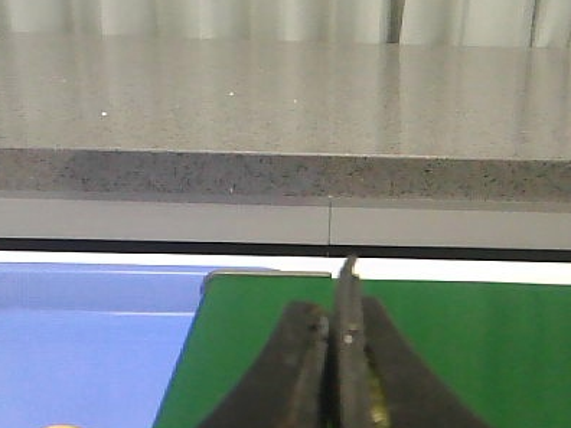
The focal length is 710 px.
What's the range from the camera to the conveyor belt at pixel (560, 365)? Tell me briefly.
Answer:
35.7 cm or so.
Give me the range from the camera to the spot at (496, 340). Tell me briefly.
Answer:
I'd estimate 37.8 cm.
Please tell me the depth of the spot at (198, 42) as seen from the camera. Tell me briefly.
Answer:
110.4 cm or so.
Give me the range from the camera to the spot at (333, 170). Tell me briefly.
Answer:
59.9 cm.
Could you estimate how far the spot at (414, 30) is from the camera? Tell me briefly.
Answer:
The camera is 107.9 cm from the spot at (414, 30).
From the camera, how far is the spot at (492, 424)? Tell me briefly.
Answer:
Roughly 31.6 cm.
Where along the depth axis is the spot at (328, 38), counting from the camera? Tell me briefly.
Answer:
Roughly 109.7 cm.
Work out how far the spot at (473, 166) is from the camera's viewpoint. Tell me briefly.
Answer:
58.6 cm, roughly.
